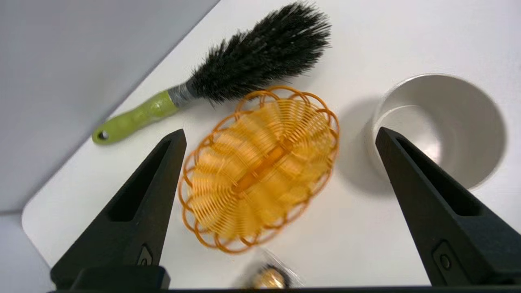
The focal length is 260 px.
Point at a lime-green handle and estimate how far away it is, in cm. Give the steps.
Position in the image: (158, 108)
Endpoints: (92, 140), (171, 100)
Span in pixels = sqrt((171 - 92)^2 + (140 - 100)^2) = 89 px
Actual span ≈ 11.4 cm
Depth = focal length * actual span / span in pixels = 260 * 11.4 / 89 = 33.3 cm
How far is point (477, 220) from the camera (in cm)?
7.4
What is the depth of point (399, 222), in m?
0.283
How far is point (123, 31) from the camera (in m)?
0.287
